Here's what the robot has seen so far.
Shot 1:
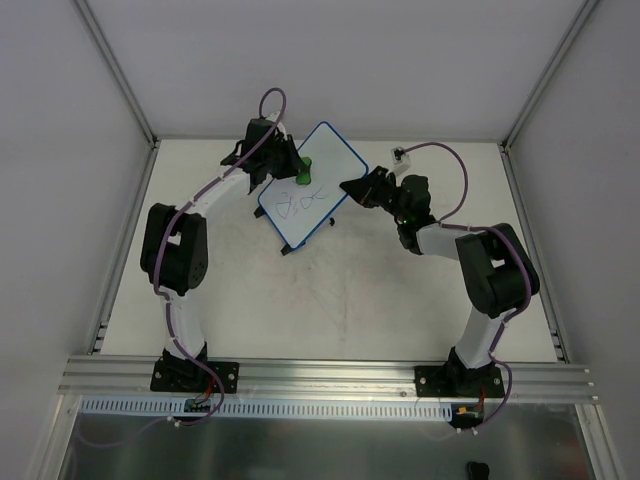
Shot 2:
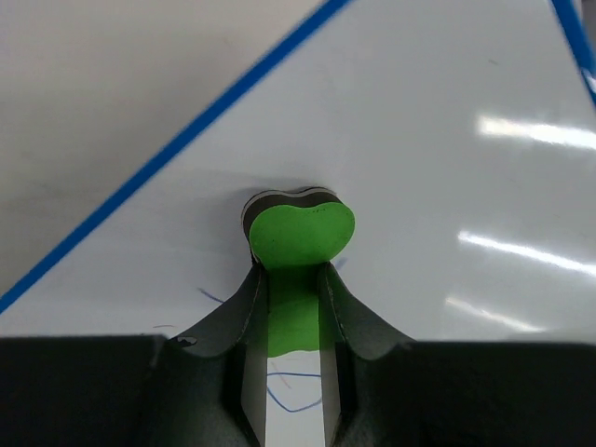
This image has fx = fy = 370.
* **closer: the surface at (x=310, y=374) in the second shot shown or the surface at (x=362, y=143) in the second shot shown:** The surface at (x=362, y=143) in the second shot shown
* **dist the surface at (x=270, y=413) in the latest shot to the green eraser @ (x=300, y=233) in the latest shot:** 12.7 centimetres
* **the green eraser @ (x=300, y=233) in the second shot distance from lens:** 12.6 centimetres
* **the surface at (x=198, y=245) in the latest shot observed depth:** 14.9 centimetres
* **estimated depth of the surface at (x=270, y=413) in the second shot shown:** 20.1 centimetres
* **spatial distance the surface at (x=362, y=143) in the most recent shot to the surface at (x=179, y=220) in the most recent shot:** 7.6 centimetres
